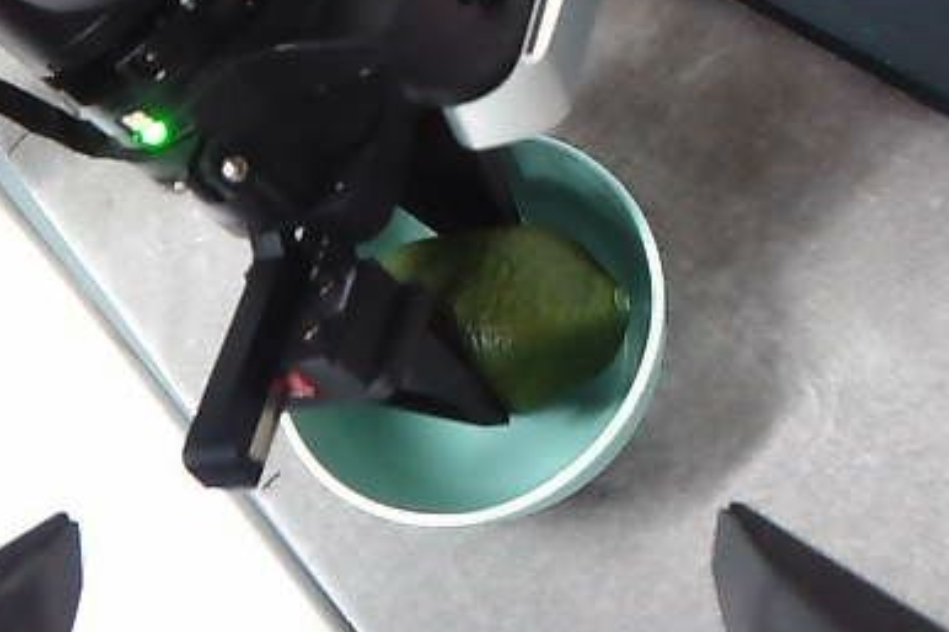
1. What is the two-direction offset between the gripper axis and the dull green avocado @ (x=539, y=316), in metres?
right 0.038 m, then down 0.046 m
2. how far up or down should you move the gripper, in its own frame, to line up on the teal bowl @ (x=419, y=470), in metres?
down 0.106 m
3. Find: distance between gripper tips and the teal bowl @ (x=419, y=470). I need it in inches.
8.6 in
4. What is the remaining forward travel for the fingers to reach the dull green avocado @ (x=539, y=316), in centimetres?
17.1 cm
